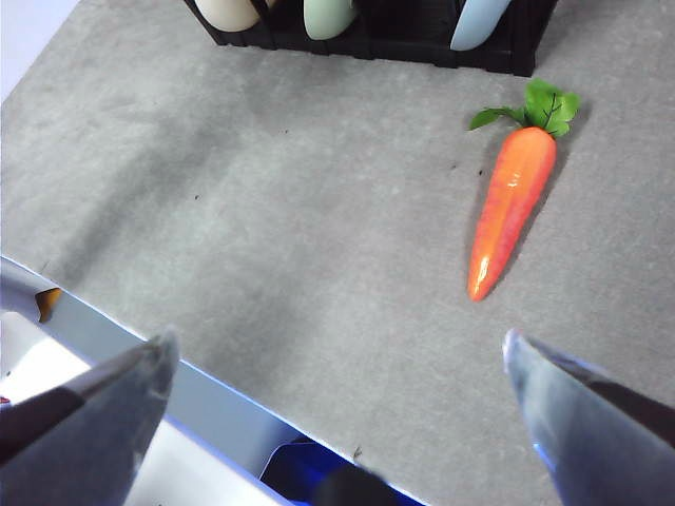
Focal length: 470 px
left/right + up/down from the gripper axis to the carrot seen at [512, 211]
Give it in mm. right by 125 millimeters / down by 29 millimeters
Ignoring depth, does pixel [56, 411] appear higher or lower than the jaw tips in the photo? lower
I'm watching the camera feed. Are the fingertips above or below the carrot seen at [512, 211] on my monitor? below
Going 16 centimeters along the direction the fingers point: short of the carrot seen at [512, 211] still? yep
